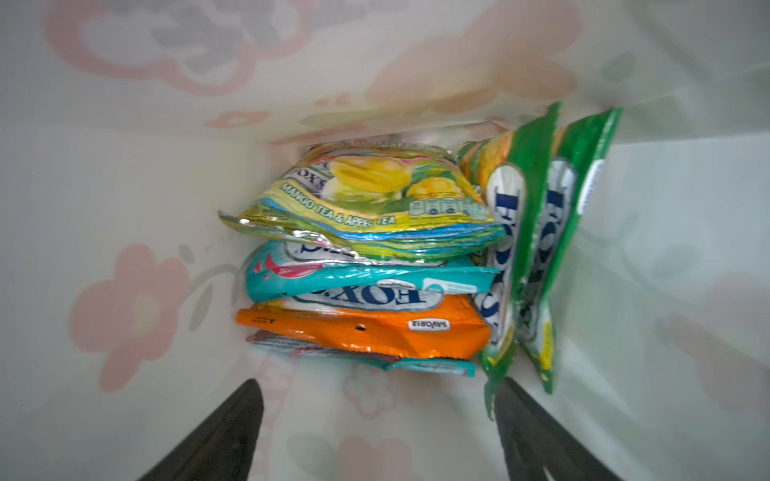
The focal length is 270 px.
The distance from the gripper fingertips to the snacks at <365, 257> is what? 3in in a straight line.
